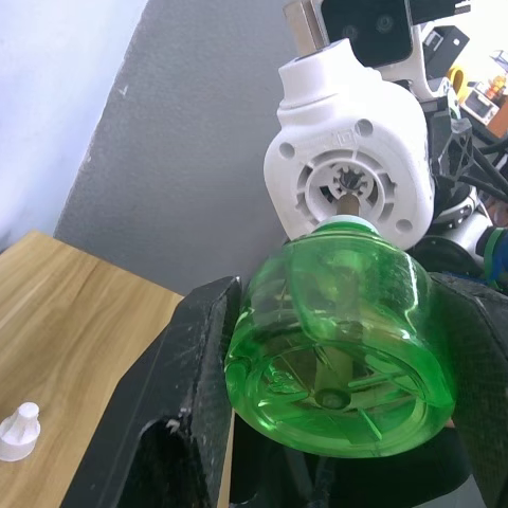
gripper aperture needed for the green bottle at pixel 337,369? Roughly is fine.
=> 4 centimeters
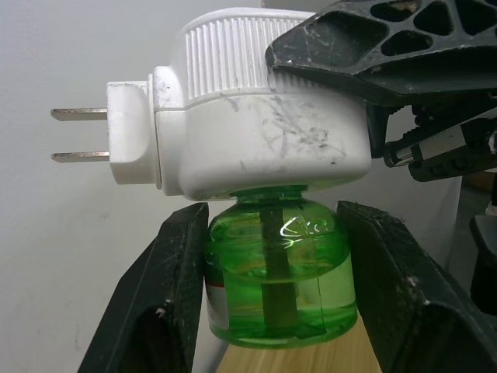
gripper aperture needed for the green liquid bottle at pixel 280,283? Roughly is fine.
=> 4 centimeters
